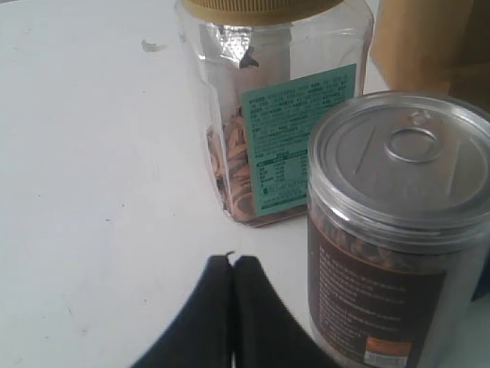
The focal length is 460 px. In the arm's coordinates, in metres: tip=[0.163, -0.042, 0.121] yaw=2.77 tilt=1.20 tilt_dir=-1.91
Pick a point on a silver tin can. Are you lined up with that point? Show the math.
Silver tin can: pixel (411, 233)
Spot straight below the gripper: below the picture
Gap right in the picture ≈ 0.057 m
Gap up in the picture ≈ 0.032 m
Picture right, in the arm's axes = (cos(yaw), sin(yaw)) = (cos(2.77), sin(2.77)) = (-0.932, 0.363)
Picture up, in the arm's axes = (-sin(yaw), cos(yaw)) = (-0.363, -0.932)
Move = gap right × picture right + gap up × picture up = 0.057 × (-0.932, 0.363) + 0.032 × (-0.363, -0.932) = (-0.065, -0.009) m
Target = tip + move = (0.163, -0.042) + (-0.065, -0.009) = (0.098, -0.051) m
Length of the move = √((-0.065)² + (-0.009)²) = 0.066 m
Lined up (within 0.02 m)? 0.066 ≥ 0.02, so no
